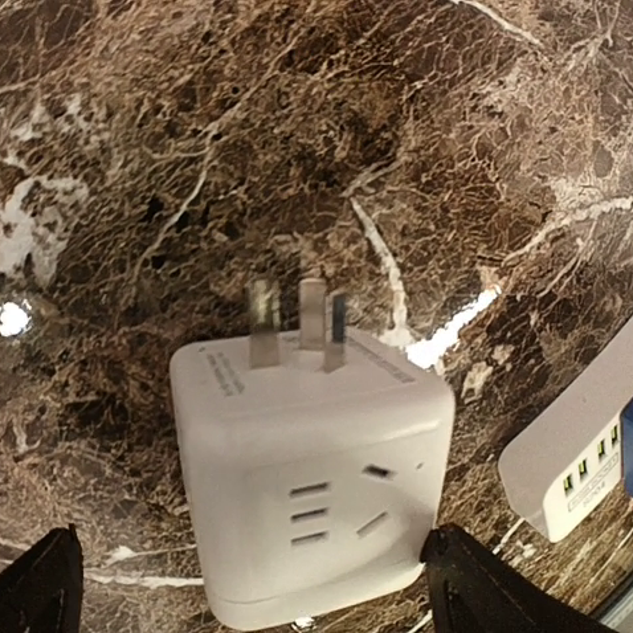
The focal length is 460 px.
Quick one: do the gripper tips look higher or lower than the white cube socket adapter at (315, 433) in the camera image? Lower
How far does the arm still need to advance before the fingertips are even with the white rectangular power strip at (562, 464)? 4.5 centimetres
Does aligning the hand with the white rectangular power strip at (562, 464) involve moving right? Yes
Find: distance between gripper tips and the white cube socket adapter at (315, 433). 3.7 centimetres
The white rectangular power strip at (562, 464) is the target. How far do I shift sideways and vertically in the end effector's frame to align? 12.0 centimetres right, 2.3 centimetres down
